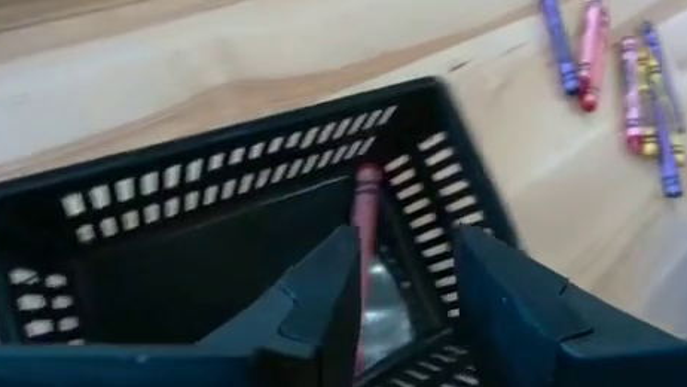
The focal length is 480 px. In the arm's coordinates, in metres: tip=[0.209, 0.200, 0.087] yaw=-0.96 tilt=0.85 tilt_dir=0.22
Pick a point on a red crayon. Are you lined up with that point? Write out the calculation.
Red crayon: pixel (364, 211)
Where the gripper would land if it went straight down: (296, 304)
Gap right in the picture ≈ 0.026 m
Gap up in the picture ≈ 0.038 m
Picture right, in the arm's axes = (cos(yaw), sin(yaw)) = (cos(-0.96), sin(-0.96)) = (0.574, -0.819)
Picture up, in the arm's axes = (-sin(yaw), cos(yaw)) = (0.819, 0.574)
Move = gap right * picture right + gap up * picture up = 0.026 * (0.574, -0.819) + 0.038 * (0.819, 0.574) = (0.046, 0.001) m
Target = tip + move = (0.209, 0.200) + (0.046, 0.001) = (0.255, 0.201) m
Length of the move = sqrt(0.046^2 + 0.001^2) = 0.046 m
Lined up (within 0.02 m)? 0.046 >= 0.02, so no
